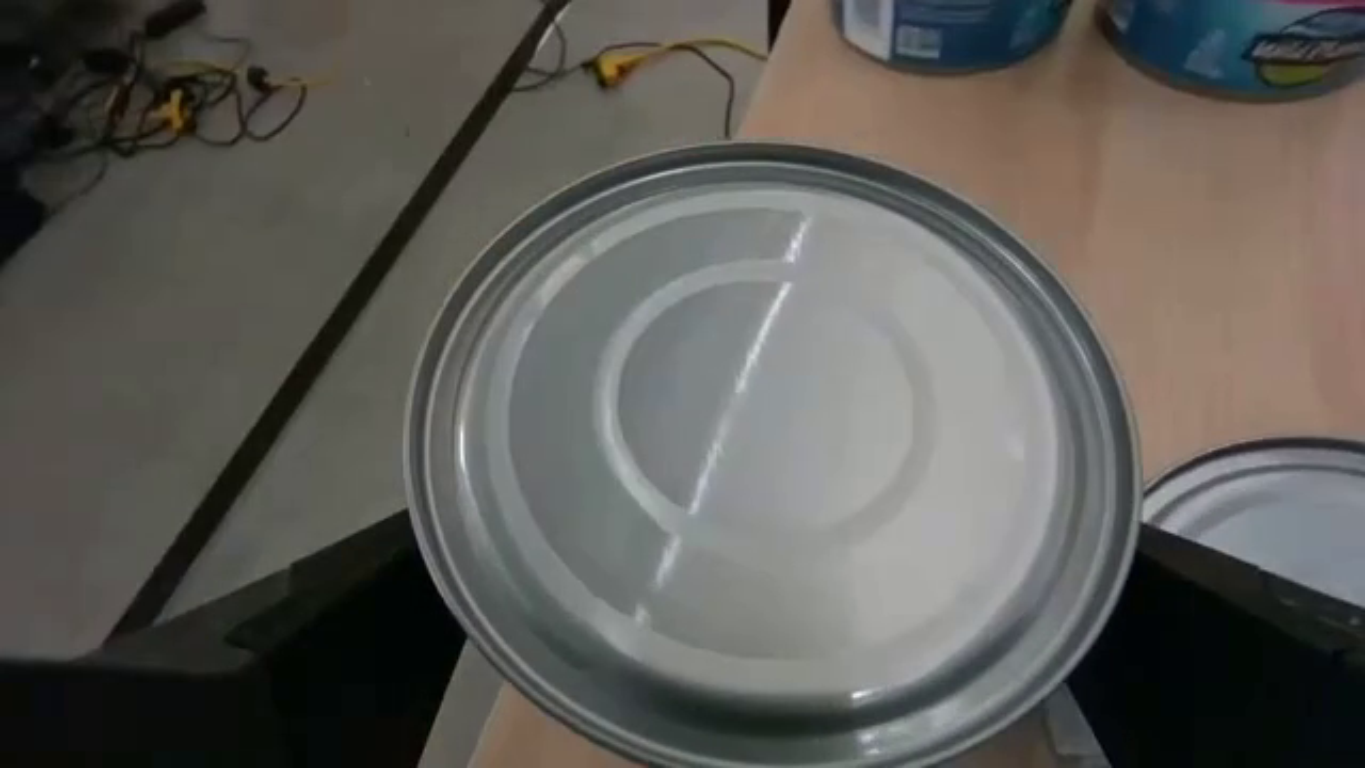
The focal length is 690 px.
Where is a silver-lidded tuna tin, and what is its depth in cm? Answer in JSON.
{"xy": [775, 478], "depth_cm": 7.9}
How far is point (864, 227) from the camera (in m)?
0.093
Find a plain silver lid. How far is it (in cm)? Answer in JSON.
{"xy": [1263, 500], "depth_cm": 13.3}
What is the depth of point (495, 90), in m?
1.844
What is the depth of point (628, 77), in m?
1.813
